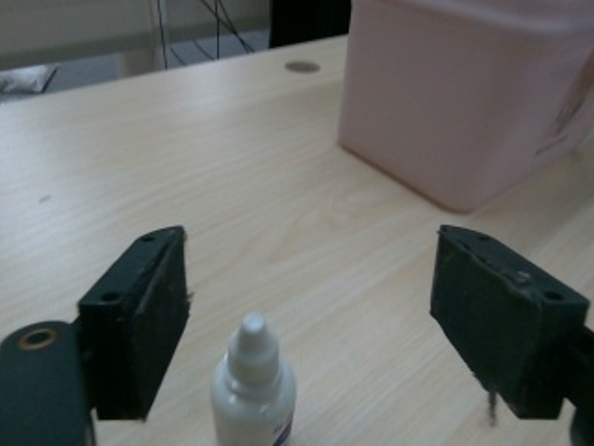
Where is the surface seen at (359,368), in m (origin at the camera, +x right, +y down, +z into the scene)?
(0.031, 0.074, 0.206)

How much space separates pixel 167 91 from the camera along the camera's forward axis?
0.46 m

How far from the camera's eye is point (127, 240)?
0.26 metres

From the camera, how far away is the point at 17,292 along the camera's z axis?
8.75 inches

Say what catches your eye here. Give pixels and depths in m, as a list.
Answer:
- small white dropper bottle (253,391): 0.128 m
- pale wooden table (71,186): 0.304 m
- pink box (459,103): 0.274 m

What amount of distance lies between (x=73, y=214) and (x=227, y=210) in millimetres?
109

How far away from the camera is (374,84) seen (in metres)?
0.32

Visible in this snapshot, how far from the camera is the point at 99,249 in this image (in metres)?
0.25

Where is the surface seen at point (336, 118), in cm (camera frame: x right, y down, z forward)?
(4.2, -11.3, 43.6)

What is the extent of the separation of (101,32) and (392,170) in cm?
147.8

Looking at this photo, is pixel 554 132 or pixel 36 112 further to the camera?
pixel 36 112

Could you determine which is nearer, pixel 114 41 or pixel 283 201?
pixel 283 201

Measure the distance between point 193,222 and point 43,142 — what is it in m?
0.19

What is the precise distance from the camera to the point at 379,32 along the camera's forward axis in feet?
0.98

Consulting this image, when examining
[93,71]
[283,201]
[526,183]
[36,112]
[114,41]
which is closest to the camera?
[283,201]

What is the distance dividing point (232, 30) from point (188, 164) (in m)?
1.58

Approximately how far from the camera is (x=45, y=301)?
21.9cm

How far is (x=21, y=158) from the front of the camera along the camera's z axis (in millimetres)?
330
